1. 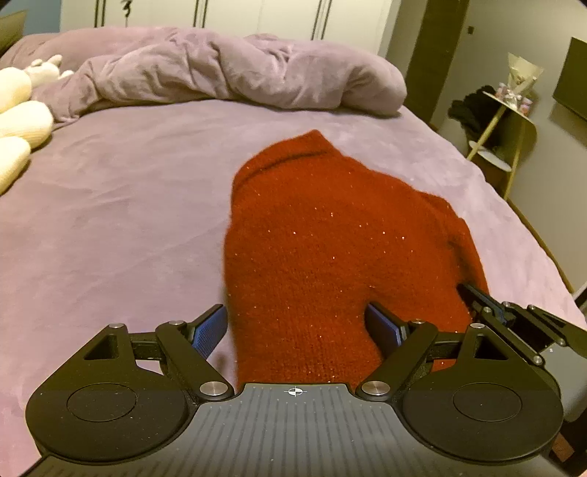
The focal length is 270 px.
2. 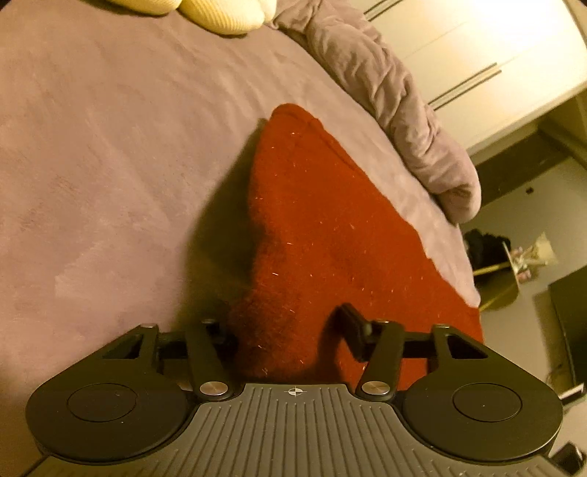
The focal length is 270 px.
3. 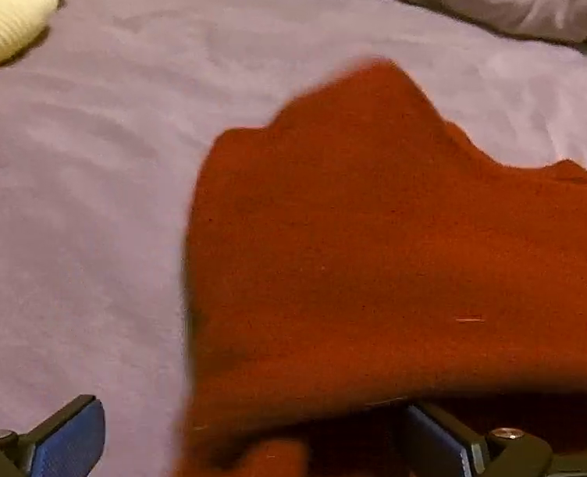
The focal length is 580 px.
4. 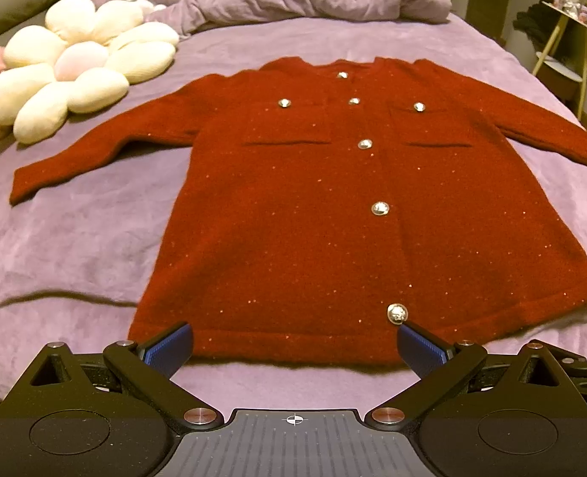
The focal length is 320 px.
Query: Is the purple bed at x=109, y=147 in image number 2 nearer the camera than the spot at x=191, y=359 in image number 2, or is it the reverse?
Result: spot at x=191, y=359 in image number 2
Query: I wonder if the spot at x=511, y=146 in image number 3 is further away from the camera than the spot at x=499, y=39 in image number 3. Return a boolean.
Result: False
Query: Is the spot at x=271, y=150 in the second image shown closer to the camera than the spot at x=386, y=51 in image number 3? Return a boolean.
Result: True
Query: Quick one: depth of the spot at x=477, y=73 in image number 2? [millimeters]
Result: 1340
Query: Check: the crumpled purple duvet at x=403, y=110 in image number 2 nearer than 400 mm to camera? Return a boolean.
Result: False
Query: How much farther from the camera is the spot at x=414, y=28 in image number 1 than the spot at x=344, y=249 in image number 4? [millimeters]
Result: 2174
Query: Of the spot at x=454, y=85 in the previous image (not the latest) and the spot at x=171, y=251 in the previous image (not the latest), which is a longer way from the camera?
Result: spot at x=454, y=85 in the previous image (not the latest)
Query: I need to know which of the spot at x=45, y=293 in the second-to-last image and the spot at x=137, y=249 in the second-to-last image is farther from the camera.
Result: spot at x=137, y=249 in the second-to-last image
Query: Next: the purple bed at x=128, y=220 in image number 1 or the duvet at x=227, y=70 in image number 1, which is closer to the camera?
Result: purple bed
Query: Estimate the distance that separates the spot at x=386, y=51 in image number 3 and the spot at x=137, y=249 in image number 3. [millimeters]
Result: 375
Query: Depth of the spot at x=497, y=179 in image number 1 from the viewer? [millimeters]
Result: 1547
